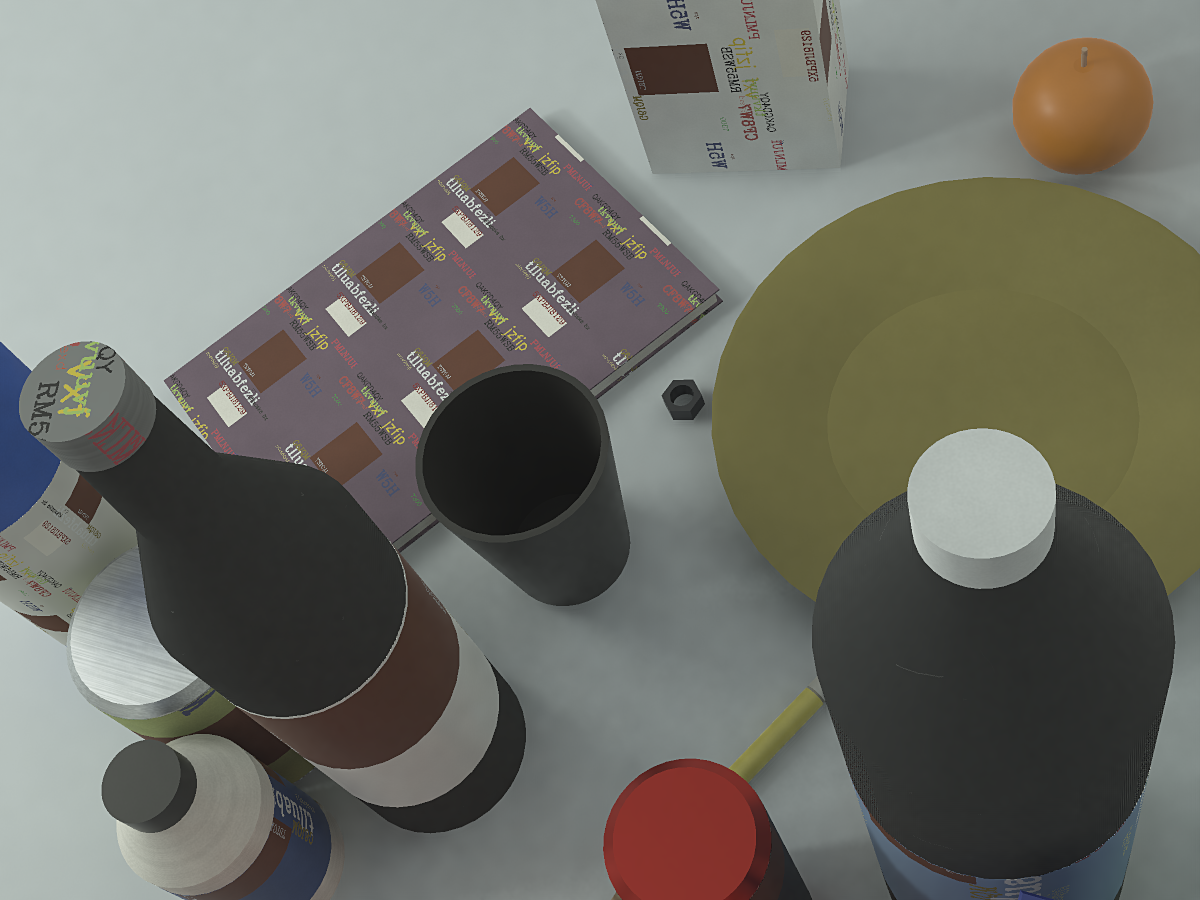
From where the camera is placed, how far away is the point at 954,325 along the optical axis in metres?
0.701

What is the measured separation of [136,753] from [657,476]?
0.255m

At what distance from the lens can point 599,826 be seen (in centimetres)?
63.8

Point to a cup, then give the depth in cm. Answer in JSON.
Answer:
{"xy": [526, 478], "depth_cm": 69.2}

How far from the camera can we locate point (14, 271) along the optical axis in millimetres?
853

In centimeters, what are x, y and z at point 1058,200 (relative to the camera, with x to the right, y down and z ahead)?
(20.2, -11.0, 70.1)

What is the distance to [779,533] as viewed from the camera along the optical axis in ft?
2.163

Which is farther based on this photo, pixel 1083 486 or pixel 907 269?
pixel 907 269

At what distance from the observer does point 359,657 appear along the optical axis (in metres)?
0.512

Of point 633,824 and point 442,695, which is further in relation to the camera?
point 442,695

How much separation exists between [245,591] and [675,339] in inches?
12.33

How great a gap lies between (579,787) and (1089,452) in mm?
251

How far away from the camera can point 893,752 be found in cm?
38.2

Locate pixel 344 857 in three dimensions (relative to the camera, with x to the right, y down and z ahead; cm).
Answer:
(-10.5, 16.8, 65.6)

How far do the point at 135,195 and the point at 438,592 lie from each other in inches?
12.21

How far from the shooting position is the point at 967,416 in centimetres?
67.9

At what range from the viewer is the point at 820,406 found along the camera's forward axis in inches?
27.43

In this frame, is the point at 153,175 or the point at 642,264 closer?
the point at 642,264
